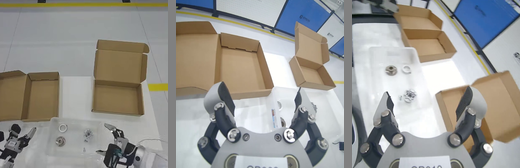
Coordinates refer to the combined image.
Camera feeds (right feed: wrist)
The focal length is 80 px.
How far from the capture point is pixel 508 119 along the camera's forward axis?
0.409 metres

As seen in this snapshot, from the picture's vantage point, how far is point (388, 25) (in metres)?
0.477

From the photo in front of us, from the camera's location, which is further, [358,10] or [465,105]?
[358,10]

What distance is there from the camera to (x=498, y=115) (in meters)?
0.412

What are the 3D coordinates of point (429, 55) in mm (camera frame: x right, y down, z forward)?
(-38, -162, 449)

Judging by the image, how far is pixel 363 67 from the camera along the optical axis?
31.5 centimetres

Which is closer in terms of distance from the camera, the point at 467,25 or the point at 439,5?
the point at 467,25

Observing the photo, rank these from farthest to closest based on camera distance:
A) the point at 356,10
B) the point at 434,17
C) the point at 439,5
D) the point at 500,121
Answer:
the point at 439,5
the point at 356,10
the point at 434,17
the point at 500,121

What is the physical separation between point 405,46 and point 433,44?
0.726ft

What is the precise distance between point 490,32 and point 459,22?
3.354 ft

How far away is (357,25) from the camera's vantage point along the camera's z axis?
381 millimetres

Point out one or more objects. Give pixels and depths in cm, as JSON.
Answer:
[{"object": "bolt", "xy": [399, 97], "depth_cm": 33.3}]

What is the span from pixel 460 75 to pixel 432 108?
31.1cm

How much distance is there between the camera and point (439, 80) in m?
0.462

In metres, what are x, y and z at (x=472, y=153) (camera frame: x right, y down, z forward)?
(0.032, 0.061, 0.065)

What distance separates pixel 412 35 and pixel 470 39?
2.355 m

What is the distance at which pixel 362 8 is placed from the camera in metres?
1.114

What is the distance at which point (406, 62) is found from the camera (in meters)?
0.417
